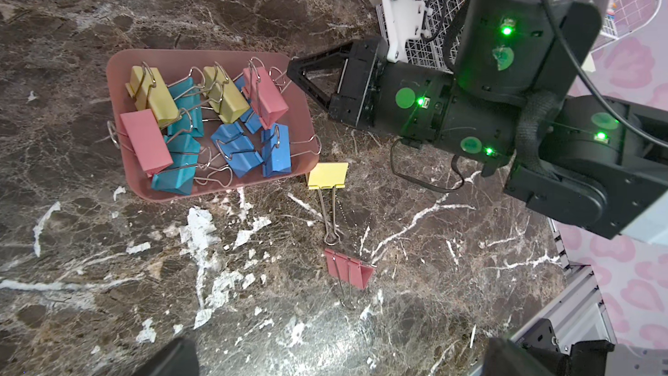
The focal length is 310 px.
Prompt: Question for the scene: gripper goes 0.38m ahead in its facing direction — is the storage box at (118, 66) still beyond it?
Response: No

Prompt: can u tell if the pink binder clip at (264, 97) is left or right of gripper
Response: Left

Prompt: How far left or right should I steer the arm to line up with the storage box at (118, 66)? Round it.
Response: Left 0.20m

Prompt: How far above or below the gripper's pointing line is the storage box at (118, 66) in the wrist camera image? Round it.
Response: Up 0.05m

Prompt: How far does the hand have to reach forward to get level with the yellow clip at (328, 175)? Round it.
Response: 0.27m

Prompt: How far ahead of your fingertips is the pink binder clip at (264, 97), counting only the way the gripper faces? Round it.
Response: 0.26m

Prompt: am i left of the yellow clip at (328, 175)
Response: No

